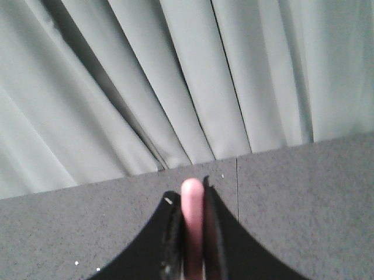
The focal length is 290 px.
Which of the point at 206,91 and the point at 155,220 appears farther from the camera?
the point at 206,91

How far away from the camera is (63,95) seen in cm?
52.5

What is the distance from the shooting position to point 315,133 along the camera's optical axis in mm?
505

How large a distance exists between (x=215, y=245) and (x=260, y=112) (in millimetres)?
441

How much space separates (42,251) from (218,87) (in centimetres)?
40.1

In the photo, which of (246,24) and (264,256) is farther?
(246,24)

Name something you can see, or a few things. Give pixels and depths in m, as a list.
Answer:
- chopstick [192,215]: 0.093 m

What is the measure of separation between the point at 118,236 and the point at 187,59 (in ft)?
0.99

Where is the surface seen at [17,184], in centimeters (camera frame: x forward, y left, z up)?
(66.2, 38.1, -11.6)

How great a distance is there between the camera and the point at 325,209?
386 mm

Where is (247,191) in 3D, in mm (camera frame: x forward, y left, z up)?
(458, -99, -93)

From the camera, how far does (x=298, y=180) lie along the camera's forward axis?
0.45m

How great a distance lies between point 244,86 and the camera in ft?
1.54

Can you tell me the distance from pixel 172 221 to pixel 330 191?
0.39 meters

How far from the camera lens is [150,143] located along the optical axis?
553 mm

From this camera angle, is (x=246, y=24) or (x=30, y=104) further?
(x=30, y=104)

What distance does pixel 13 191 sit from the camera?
674 millimetres

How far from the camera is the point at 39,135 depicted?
0.57 metres
